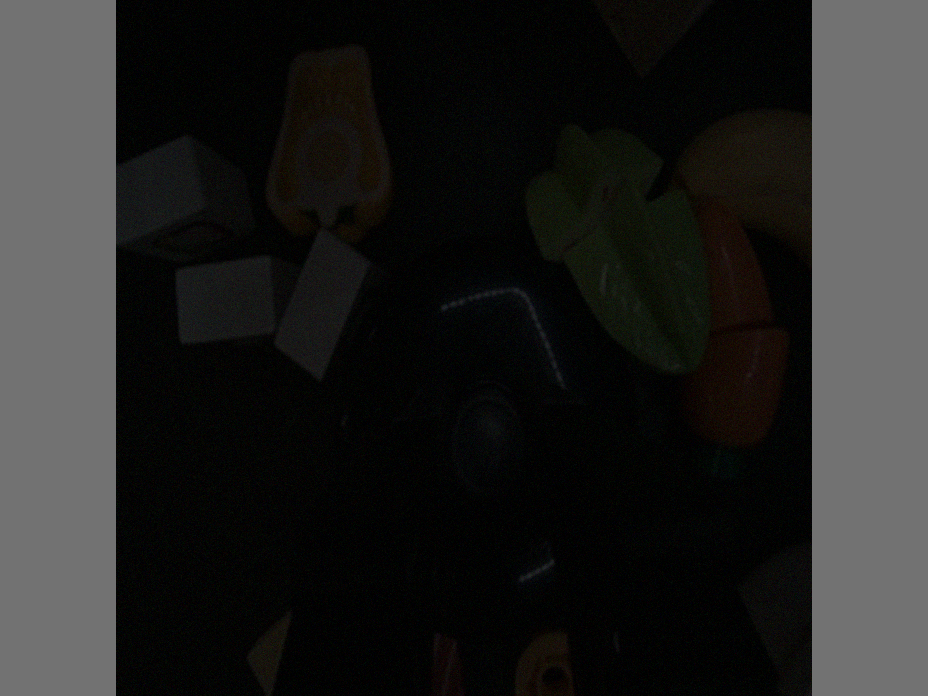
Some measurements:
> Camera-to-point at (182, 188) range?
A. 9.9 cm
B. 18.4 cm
B
